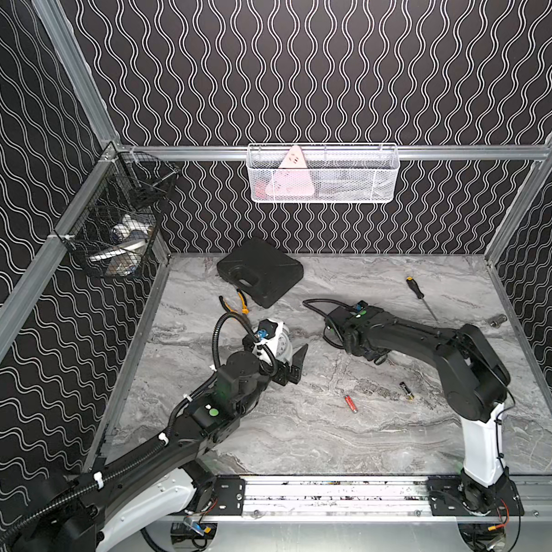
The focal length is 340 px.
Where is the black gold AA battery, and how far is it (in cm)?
(410, 395), 90.1 cm
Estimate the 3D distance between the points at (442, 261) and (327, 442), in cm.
74.9
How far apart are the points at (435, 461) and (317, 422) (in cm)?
29.3
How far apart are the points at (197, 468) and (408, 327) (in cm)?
49.2
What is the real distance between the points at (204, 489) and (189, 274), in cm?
71.2
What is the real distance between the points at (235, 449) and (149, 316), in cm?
52.6
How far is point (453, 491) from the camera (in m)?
0.769
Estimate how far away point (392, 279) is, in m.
1.173
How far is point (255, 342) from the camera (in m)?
0.647
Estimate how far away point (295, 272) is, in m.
1.122
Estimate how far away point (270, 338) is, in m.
0.661
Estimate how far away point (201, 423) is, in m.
0.583
